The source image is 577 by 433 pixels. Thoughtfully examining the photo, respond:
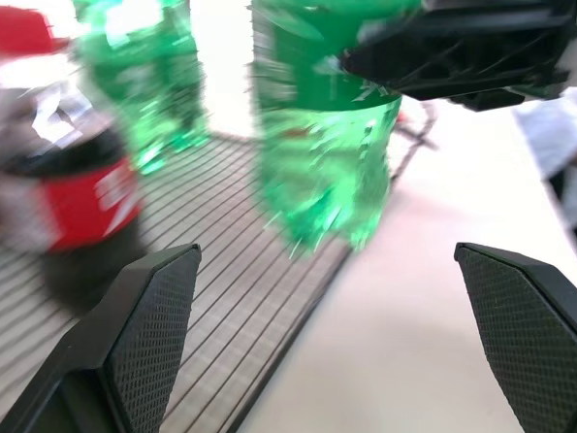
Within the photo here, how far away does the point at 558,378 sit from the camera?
0.063 meters

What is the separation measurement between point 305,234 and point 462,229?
0.188 m

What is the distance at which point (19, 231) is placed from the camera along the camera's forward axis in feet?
0.572

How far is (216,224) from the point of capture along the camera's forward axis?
0.293 metres

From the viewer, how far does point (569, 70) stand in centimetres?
14.7

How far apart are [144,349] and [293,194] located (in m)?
0.106

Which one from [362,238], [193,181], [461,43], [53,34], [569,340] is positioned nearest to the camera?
[569,340]

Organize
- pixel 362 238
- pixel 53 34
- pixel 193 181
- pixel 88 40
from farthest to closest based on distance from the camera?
pixel 193 181, pixel 88 40, pixel 362 238, pixel 53 34

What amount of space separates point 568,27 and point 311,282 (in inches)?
7.05

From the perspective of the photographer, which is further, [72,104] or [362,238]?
[362,238]

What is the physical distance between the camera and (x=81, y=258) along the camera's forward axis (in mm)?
180

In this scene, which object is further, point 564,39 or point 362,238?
point 362,238

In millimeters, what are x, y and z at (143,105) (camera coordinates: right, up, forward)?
(-120, 92, 316)

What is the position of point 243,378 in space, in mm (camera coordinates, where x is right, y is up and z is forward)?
(-22, -80, 189)

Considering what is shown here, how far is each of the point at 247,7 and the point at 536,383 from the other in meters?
0.138

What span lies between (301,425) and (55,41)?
0.635 ft

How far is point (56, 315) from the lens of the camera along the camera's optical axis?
216 millimetres

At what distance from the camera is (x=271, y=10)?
128 mm

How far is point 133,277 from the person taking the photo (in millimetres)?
74

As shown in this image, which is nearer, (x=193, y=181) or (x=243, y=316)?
(x=243, y=316)

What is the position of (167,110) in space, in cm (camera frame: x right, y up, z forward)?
(-10.9, 9.6, 34.6)

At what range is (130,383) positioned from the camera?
0.062 meters

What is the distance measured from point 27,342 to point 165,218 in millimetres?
123
